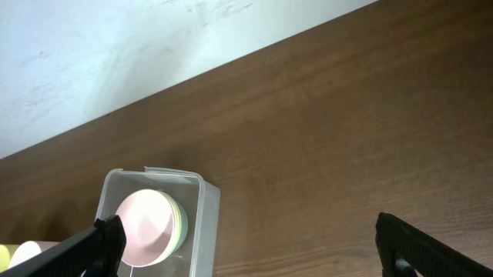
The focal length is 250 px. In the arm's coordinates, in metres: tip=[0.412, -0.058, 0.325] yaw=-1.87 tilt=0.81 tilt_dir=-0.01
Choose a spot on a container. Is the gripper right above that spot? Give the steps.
Container: pixel (182, 191)
Spot straight below the gripper: (305, 227)
Gap right in the image: about -0.226 m
Gap up in the image: about 0.063 m
Image right, in the arm's axes = (cos(yaw), sin(yaw)) = (cos(-1.87), sin(-1.87)) = (-0.295, -0.956)
Image up, in the arm's axes = (-sin(yaw), cos(yaw)) = (0.956, -0.295)
Move = gap right * image right + gap up * image up = -0.226 * (-0.295, -0.956) + 0.063 * (0.956, -0.295) = (0.127, 0.197) m
New position = tip + move = (0.412, -0.058) + (0.127, 0.197) = (0.539, 0.139) m
Distance to move = sqrt(0.127^2 + 0.197^2) = 0.234 m
Lined up (within 0.02 m)? 0.234 >= 0.02, so no
